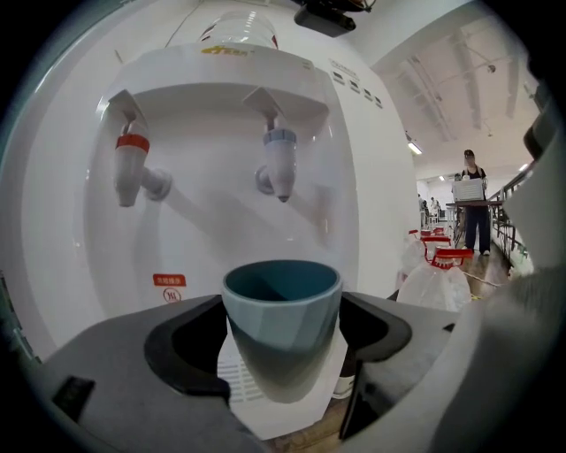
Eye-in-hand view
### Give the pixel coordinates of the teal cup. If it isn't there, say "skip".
281,310

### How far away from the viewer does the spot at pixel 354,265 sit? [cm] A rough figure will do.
roughly 16 centimeters

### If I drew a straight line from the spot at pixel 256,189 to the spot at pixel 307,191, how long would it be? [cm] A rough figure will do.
roughly 6 centimeters

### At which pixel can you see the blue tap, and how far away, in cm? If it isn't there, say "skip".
279,164, 9 centimeters

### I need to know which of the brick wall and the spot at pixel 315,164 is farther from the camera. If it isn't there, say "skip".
skip

